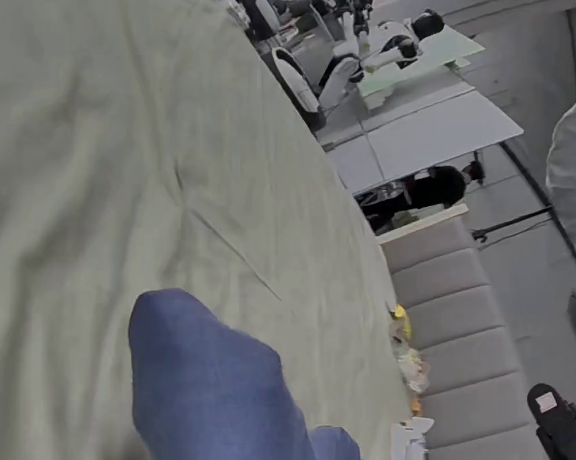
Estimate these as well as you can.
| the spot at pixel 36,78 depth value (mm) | 224 |
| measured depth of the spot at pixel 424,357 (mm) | 1122 |
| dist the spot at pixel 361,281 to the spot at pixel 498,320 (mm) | 535 |
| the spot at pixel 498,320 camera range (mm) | 1078 |
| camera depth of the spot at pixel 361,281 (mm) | 903 |
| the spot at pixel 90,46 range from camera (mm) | 302 |
